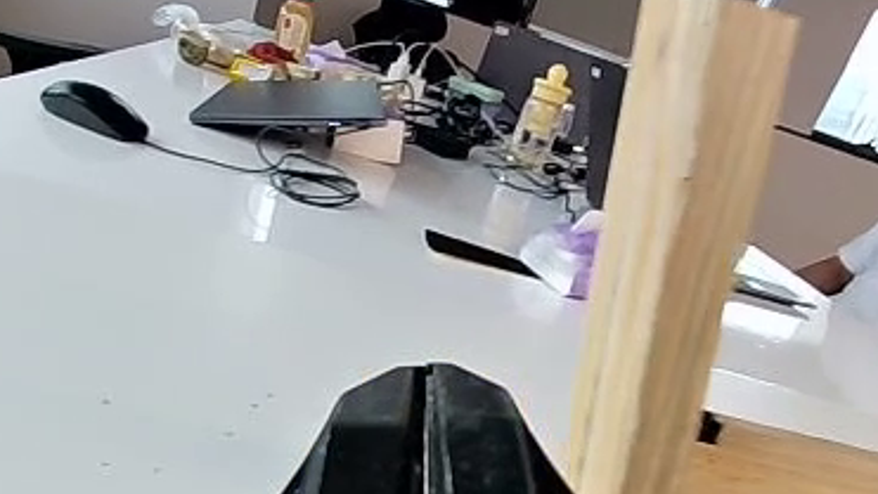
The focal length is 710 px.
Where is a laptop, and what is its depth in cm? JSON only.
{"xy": [247, 107], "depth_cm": 92.1}
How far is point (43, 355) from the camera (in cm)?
35.2
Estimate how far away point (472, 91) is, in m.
1.501
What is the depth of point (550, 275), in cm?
74.4
